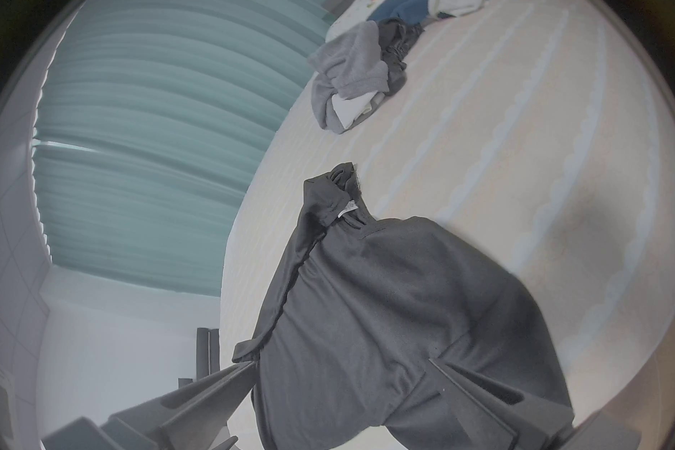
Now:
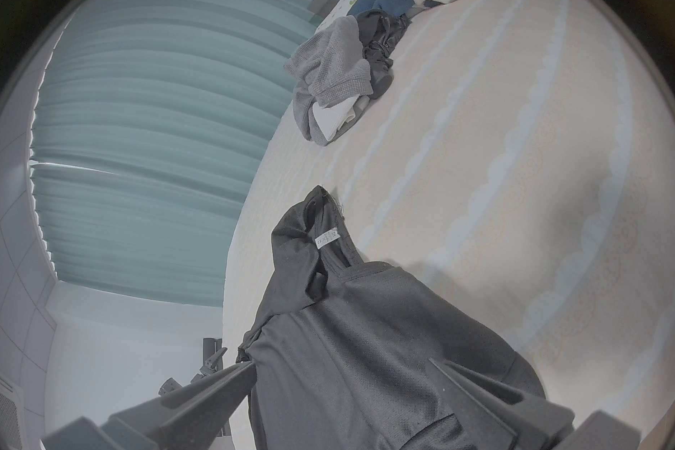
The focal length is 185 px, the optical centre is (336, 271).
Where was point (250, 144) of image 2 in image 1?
[254, 134]
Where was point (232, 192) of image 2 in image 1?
[233, 180]
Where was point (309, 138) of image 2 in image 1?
[324, 126]
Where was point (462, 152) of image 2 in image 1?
[462, 139]
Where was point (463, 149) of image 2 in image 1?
[462, 137]
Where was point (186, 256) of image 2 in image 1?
[184, 243]
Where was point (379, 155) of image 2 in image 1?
[394, 141]
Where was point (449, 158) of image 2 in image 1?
[451, 143]
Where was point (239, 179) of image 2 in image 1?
[240, 169]
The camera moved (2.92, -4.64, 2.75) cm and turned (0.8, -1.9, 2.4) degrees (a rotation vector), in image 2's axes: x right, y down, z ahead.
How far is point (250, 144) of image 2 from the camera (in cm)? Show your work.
In image 1: (254, 134)
Lens distortion: too large to triangulate
Depth ~ 115.5 cm
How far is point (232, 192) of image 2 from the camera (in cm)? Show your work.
In image 1: (233, 180)
Lens distortion: too large to triangulate
Depth ~ 137.8 cm
